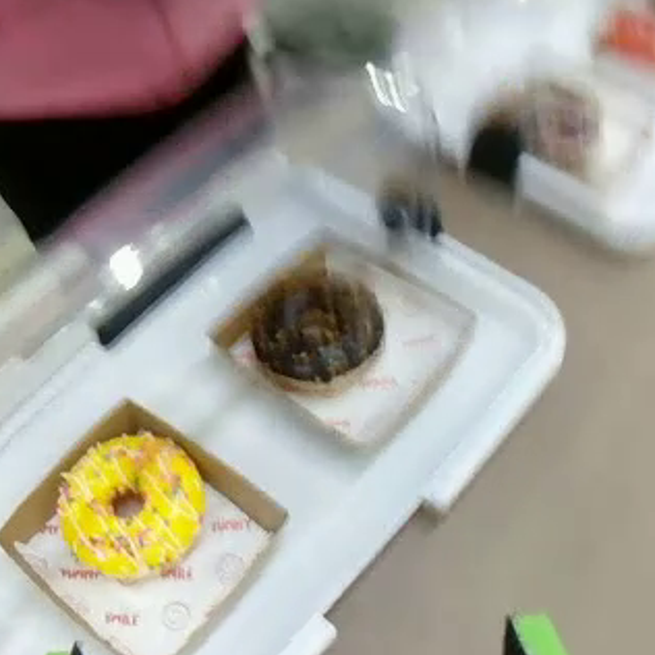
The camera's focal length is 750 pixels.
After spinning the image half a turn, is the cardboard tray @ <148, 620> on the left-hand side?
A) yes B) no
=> B)
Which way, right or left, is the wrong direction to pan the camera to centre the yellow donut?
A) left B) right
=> B)
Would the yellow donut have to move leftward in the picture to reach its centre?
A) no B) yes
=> A)
